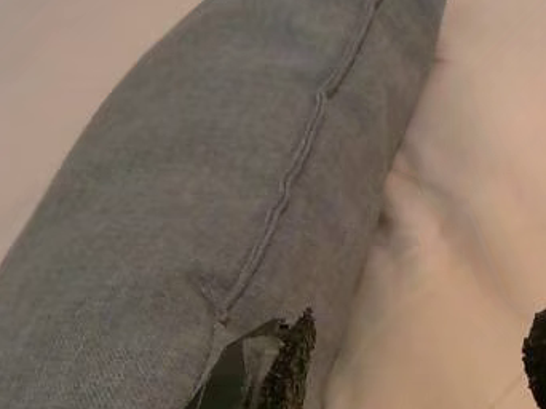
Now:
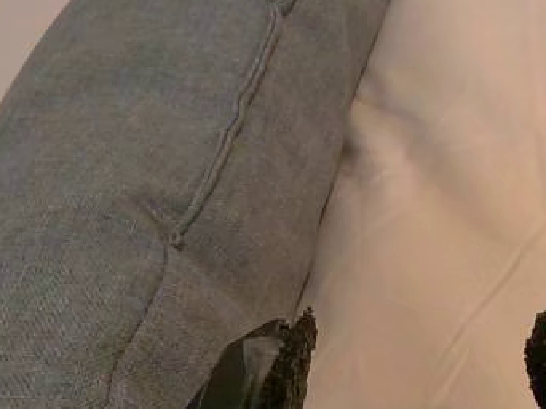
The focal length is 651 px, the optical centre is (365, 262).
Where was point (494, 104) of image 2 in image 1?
[525, 185]
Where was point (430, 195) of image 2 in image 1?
[462, 272]
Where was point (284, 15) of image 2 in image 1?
[330, 98]
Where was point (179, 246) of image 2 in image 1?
[225, 322]
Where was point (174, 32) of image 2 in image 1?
[227, 113]
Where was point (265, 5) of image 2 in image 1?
[313, 89]
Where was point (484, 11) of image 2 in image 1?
[517, 93]
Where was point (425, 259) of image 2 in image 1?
[456, 336]
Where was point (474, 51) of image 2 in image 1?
[507, 132]
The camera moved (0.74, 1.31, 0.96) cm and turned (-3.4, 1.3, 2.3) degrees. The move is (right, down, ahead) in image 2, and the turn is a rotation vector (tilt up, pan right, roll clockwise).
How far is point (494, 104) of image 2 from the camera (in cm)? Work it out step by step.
Match in image 1: (525, 185)
Lens distortion: small
With the camera's turn undone = (525, 185) rotated by (3.4, -1.3, -2.3) degrees = (507, 140)
Parallax in y = 140 − 104 = 36 px
Pixels from centre = 140 − 262 = -122 px
Depth = (focal length × move down − pixels from centre × move ahead) ÷ parallax = (651 × 1.31 − (-122) × 0.96) ÷ 36 = (852.81 − (-117.12)) ÷ 36 = 969.93 ÷ 36 = 26.9 cm
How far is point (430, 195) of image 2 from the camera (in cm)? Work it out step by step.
Match in image 1: (462, 272)
Lens distortion: small
With the camera's turn undone = (462, 272) rotated by (3.4, -1.3, -2.3) degrees = (447, 230)
Parallax in y = 230 − 195 = 35 px
Pixels from centre = 230 − 262 = -32 px
Depth = (focal length × move down − pixels from centre × move ahead) ÷ parallax = (651 × 1.31 − (-32) × 0.96) ÷ 35 = (852.81 − (-30.72)) ÷ 35 = 883.53 ÷ 35 = 25.2 cm
